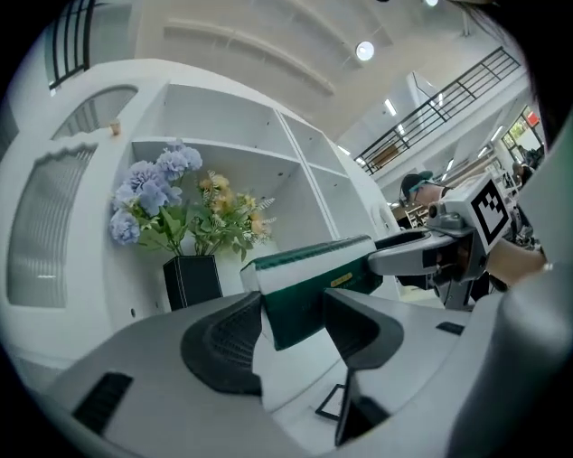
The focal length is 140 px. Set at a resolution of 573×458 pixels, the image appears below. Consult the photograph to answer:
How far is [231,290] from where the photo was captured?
13.80 inches

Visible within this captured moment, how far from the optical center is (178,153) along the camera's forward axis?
15.0 cm

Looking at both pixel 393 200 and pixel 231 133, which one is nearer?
pixel 231 133

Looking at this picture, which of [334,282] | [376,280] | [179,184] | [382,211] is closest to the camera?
[334,282]

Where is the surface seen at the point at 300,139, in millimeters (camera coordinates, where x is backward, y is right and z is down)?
(-616, 70, -455)

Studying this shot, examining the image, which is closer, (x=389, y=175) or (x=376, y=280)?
(x=376, y=280)

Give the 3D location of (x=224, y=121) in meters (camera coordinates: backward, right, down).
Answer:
(-0.426, -0.245, -0.422)

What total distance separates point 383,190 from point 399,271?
4748 mm

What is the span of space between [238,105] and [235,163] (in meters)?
0.325

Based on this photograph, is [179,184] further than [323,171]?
No

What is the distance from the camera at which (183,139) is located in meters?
0.191

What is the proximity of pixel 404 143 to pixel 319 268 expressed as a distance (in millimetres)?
5047

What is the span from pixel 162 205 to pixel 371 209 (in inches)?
61.49

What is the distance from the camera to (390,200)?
4.033 metres

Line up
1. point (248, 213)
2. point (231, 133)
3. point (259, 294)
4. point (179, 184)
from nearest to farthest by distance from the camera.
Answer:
point (259, 294) → point (179, 184) → point (248, 213) → point (231, 133)

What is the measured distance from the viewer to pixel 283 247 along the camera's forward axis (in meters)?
0.473

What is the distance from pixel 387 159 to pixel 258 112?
4920 millimetres

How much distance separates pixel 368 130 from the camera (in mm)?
4213

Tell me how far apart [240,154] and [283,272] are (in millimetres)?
283

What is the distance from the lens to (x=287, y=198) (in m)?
0.428

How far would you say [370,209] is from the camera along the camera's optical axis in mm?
1276

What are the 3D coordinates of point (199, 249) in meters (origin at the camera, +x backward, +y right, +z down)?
(-0.256, -0.181, 0.044)

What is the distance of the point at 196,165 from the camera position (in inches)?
7.39
